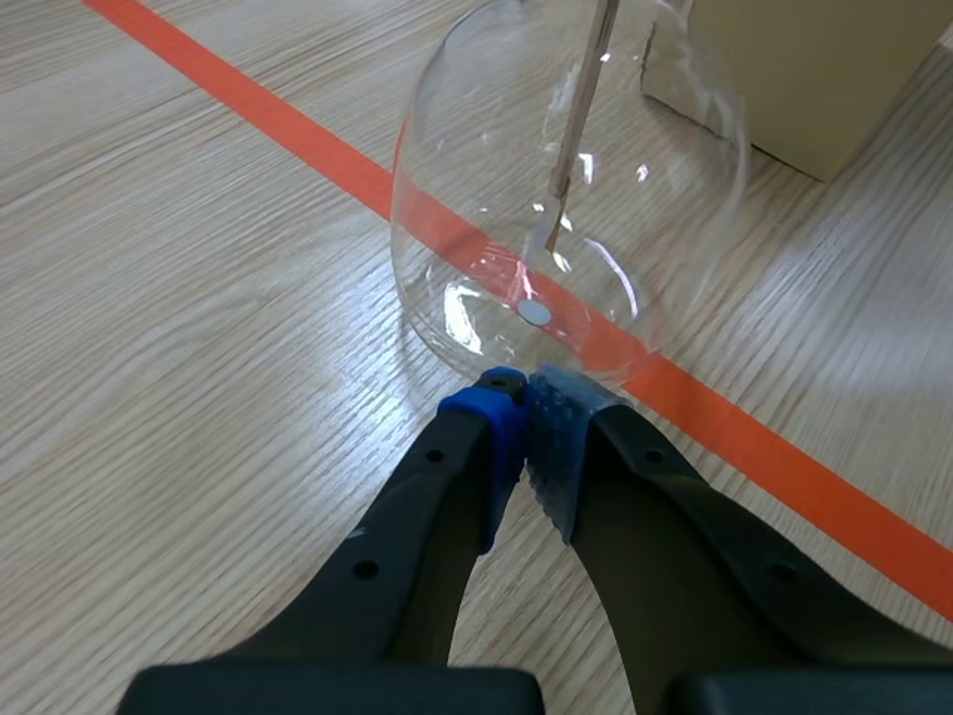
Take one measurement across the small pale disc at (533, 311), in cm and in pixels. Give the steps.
Real span ≈ 1.4 cm
Endpoints: (521, 299), (546, 324)
Span in the image = sqrt((546 - 521)^2 + (324 - 299)^2) = 35 px
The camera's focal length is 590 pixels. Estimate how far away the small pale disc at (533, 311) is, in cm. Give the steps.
Depth = focal length * real span / span in the image = 590 * 1.4 / 35 = 23.6 cm
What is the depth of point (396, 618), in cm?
7.2
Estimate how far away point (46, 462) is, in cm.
15.8
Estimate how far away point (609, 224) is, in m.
0.249
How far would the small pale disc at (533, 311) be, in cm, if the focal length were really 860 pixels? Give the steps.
Depth = focal length * real span / span in the image = 860 * 1.4 / 35 = 34.4 cm
